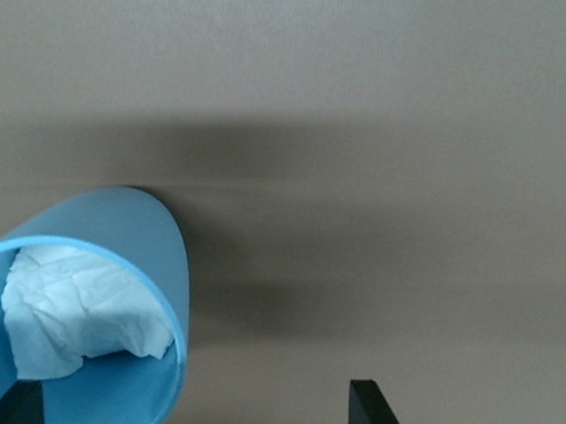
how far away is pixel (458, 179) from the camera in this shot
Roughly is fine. 0.26 m.
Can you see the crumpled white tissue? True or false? True.
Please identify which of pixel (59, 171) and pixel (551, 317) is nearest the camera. Pixel (59, 171).
